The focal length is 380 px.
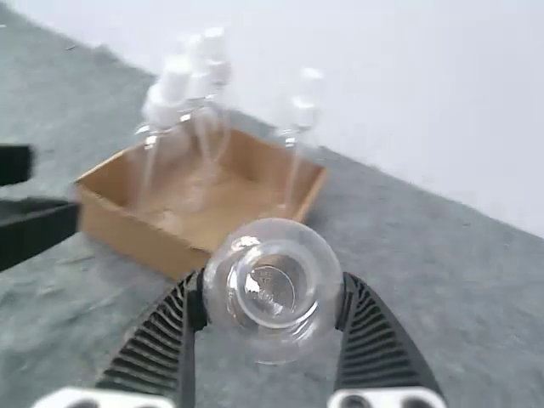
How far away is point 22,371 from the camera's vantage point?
234 mm

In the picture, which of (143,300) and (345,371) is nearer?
(345,371)

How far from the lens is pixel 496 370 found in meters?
0.32

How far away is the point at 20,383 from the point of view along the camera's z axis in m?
0.23

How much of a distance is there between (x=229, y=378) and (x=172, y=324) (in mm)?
183

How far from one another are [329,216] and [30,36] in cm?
52.8

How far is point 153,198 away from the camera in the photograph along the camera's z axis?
35.0 cm

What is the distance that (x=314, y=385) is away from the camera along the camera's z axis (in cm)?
26.8

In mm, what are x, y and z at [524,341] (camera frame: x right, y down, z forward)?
(222, 124, 348)

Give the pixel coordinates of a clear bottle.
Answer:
[272, 289]

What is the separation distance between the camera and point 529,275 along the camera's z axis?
1.361ft

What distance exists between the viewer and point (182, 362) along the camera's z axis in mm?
87

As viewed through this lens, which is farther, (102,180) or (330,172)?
(330,172)

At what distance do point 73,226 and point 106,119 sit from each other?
0.33 metres

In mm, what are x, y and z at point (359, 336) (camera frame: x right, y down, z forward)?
(20, 33, 96)

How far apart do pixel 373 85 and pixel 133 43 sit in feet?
1.16

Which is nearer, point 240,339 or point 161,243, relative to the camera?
point 240,339

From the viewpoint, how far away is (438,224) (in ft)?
1.45
